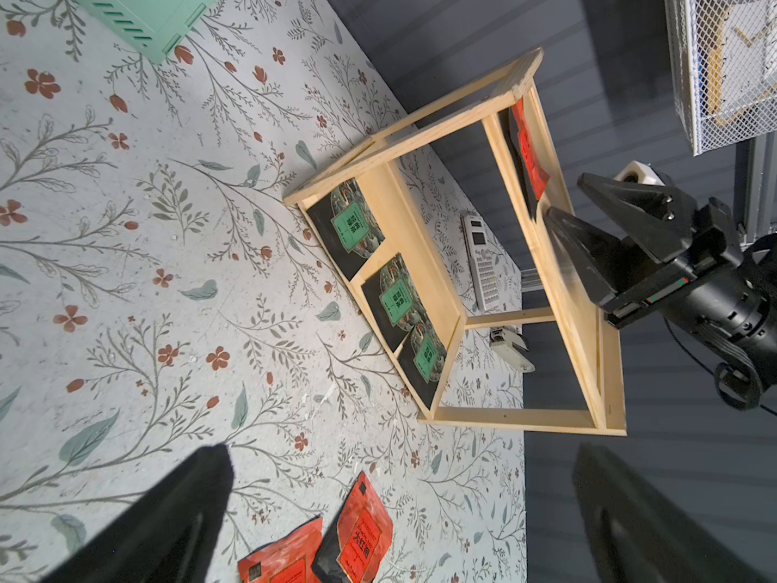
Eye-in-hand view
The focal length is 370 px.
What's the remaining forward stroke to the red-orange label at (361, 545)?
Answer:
132 mm or so.
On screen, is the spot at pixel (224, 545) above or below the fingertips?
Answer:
The spot at pixel (224, 545) appears below the fingertips in the photo.
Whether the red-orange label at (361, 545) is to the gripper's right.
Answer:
No
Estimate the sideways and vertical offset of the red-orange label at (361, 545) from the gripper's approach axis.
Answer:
The gripper should go 36 mm to the left and 300 mm down.
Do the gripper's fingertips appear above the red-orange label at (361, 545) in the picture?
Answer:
Yes.
